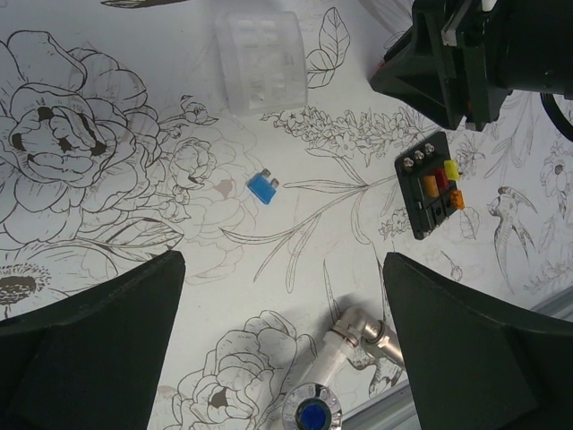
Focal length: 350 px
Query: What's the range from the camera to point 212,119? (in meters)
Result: Approximately 0.223 m
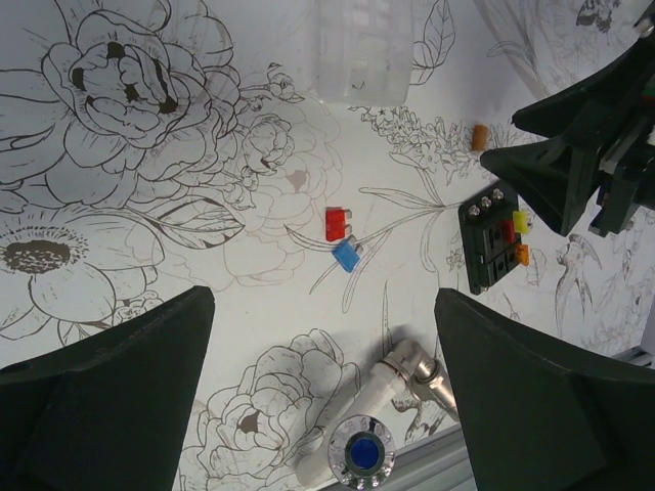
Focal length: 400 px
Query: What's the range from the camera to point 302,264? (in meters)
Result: Approximately 0.245 m
